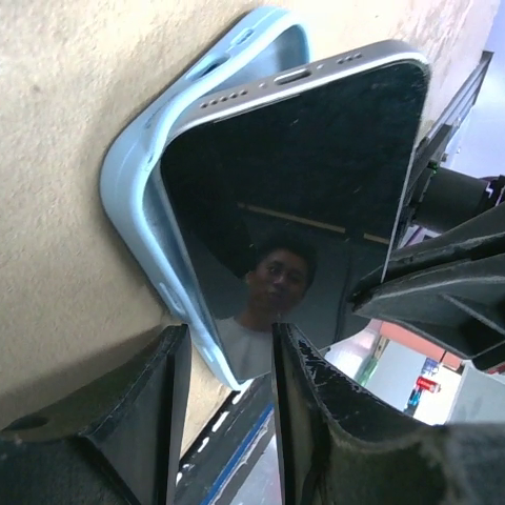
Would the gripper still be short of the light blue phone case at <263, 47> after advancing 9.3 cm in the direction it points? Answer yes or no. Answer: no
